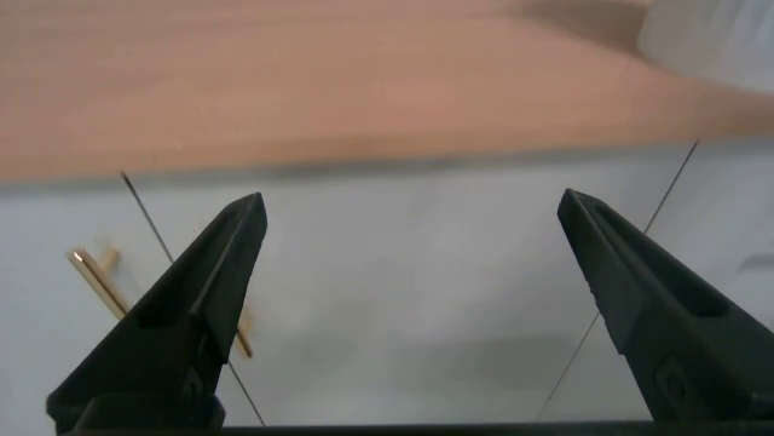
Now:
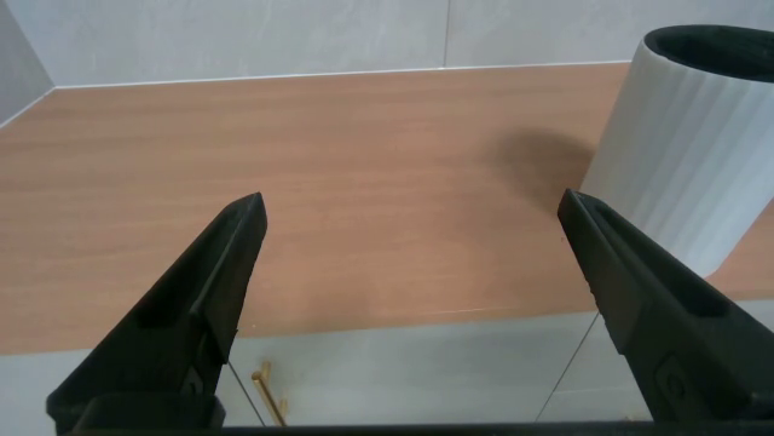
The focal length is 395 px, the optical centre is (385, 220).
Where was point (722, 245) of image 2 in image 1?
out of view
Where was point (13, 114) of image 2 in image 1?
out of view
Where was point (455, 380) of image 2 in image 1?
[479, 286]
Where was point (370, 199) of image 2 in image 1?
[363, 21]
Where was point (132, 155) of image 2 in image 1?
out of view
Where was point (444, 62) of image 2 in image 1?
out of view
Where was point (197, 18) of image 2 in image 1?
out of view
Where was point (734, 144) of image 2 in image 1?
out of view
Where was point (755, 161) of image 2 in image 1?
out of view
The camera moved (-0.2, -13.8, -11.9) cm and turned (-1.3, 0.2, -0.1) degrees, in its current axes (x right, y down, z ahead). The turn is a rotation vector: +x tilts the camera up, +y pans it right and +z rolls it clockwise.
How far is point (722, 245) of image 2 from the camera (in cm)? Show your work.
Same point in image 1: out of view, so can't triangulate
Depth ≈ 33.0 cm
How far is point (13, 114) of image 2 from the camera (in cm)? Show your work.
Same point in image 1: out of view, so can't triangulate
Depth ≈ 54.3 cm
